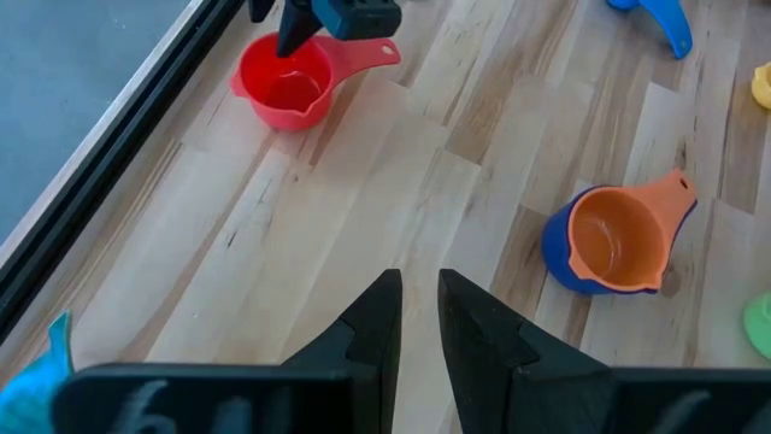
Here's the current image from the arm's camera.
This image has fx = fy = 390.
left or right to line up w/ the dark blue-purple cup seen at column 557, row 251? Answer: right
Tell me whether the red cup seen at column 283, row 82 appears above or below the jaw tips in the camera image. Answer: above
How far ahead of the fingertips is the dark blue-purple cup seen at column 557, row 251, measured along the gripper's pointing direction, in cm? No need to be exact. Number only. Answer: 19
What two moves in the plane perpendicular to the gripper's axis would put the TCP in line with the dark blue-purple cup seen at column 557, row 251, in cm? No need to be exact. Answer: right by 12, then down by 7
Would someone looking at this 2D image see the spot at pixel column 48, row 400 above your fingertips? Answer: no
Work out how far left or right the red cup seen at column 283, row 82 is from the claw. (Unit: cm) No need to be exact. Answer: left by 11
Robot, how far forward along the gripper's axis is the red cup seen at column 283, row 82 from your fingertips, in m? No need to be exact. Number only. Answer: 0.28
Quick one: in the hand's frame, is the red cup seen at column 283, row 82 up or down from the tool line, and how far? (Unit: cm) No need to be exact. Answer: up by 5
